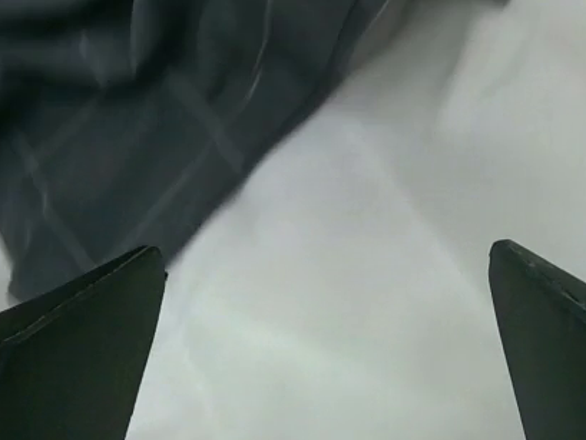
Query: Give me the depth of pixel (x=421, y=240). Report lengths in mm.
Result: 227mm
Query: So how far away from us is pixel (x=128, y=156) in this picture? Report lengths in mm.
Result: 303mm
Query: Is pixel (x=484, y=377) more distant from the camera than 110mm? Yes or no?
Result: yes
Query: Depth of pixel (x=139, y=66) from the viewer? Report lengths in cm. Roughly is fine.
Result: 31cm
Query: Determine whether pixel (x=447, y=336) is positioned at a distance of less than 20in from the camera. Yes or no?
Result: yes
